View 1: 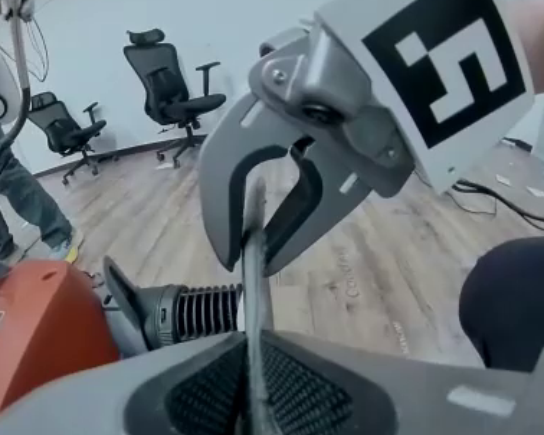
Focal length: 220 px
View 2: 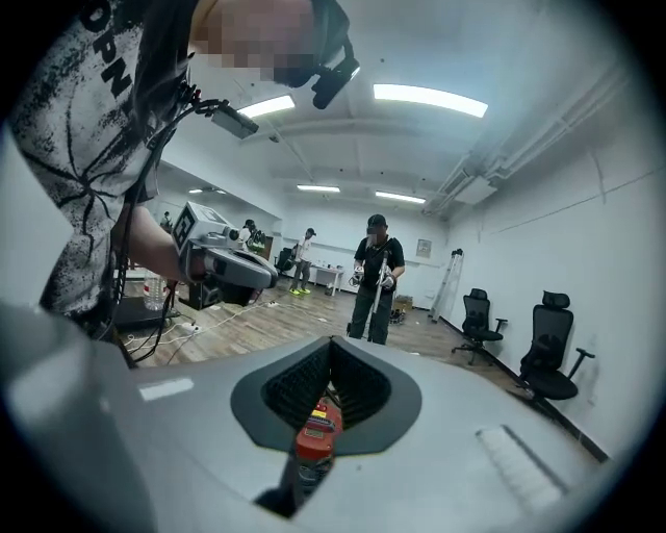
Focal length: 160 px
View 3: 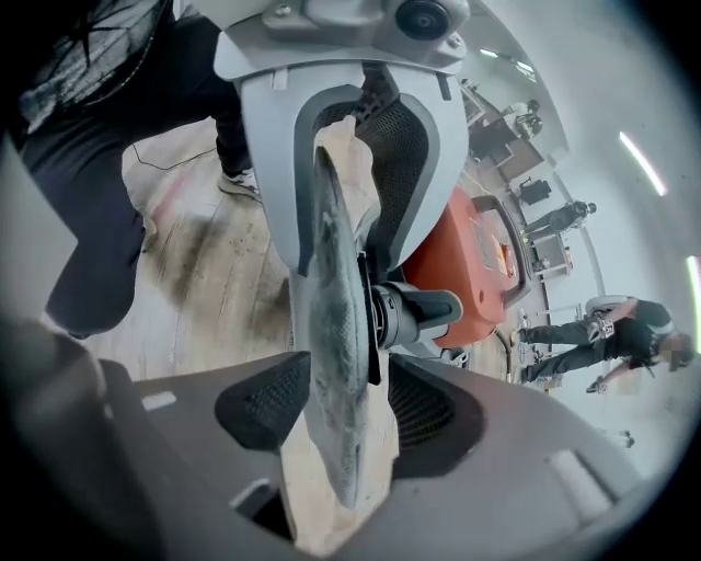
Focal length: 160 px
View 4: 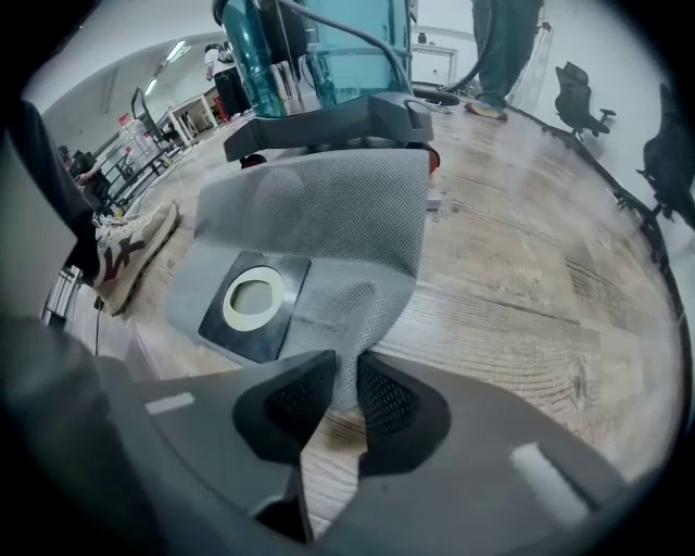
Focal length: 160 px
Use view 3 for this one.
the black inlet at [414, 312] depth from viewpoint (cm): 14
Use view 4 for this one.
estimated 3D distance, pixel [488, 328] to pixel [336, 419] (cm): 13
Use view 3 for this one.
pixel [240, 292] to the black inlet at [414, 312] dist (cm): 48
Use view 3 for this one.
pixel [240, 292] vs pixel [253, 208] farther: pixel [253, 208]
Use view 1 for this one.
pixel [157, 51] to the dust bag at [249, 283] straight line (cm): 230
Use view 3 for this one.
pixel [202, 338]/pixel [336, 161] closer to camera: pixel [202, 338]
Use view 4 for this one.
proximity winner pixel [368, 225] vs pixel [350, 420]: pixel [350, 420]
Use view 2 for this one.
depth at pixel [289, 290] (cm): 424
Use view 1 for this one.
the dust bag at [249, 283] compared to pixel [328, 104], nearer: pixel [328, 104]
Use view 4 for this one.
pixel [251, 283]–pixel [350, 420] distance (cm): 14
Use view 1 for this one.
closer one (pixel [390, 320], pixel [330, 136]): pixel [330, 136]
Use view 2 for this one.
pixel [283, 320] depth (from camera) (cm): 243
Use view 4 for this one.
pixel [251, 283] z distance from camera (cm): 15
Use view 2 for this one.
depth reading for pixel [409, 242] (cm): 496
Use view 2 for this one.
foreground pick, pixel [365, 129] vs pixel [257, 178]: pixel [365, 129]
